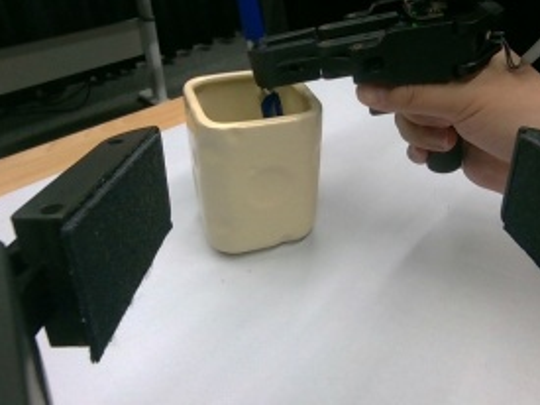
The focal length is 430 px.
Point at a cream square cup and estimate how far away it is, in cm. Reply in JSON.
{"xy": [256, 154], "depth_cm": 25.8}
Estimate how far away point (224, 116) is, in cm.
32.2
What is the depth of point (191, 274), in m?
0.296
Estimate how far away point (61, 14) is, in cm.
180.8
